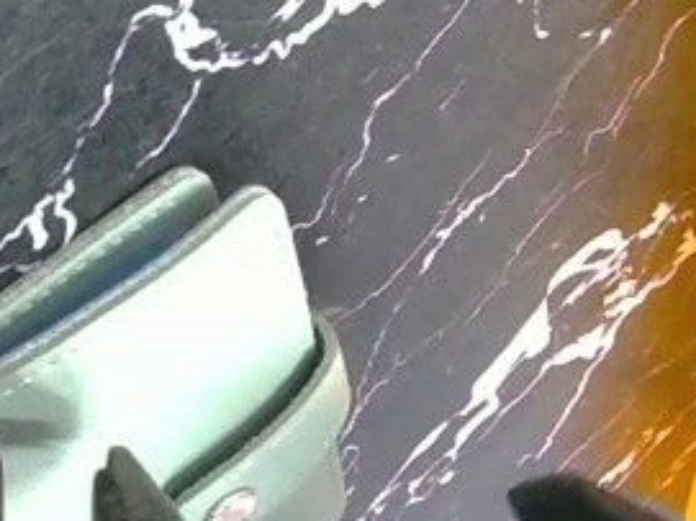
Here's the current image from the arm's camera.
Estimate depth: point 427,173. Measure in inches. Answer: Depth: 7.5 in.
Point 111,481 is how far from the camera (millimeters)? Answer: The depth is 123 mm.
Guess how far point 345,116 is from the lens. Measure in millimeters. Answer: That's 167 mm.
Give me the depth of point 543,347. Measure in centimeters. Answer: 27.4 cm or so.
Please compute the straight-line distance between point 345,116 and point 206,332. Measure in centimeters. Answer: I get 3.7 cm.
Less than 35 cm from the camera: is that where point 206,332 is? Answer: yep
